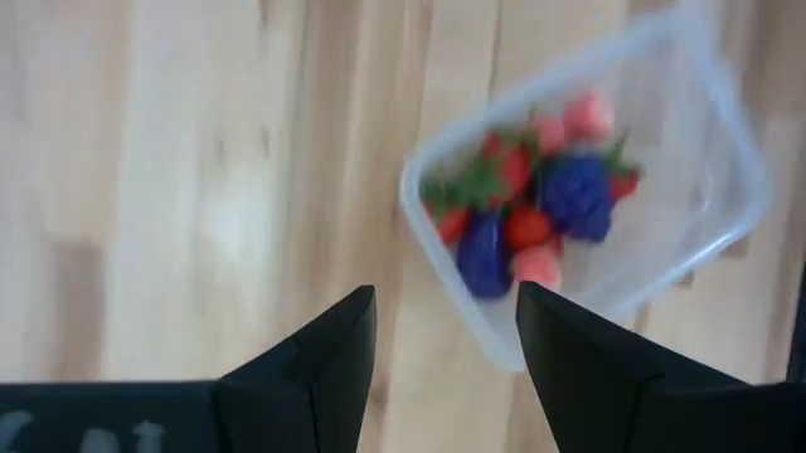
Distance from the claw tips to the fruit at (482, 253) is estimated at 13.3 centimetres.
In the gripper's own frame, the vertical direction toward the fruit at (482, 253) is down.
